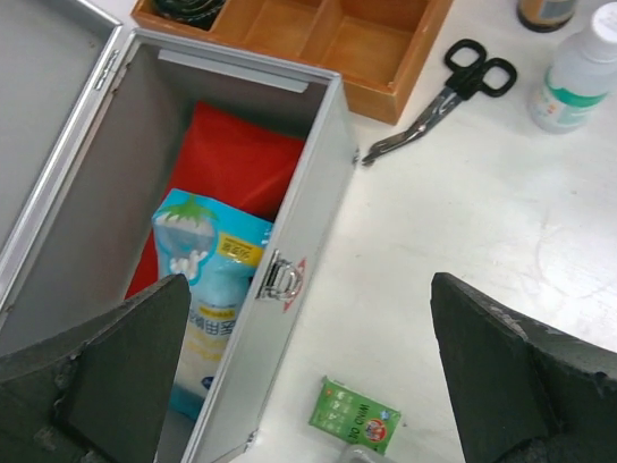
Width across the small green box, please. Answer in m.
=> about 0.03 m
how long the small green box in real life
Answer in m.
=> about 0.06 m
Checking: how far is the red pouch from my camera right now (m)?
=> about 0.34 m
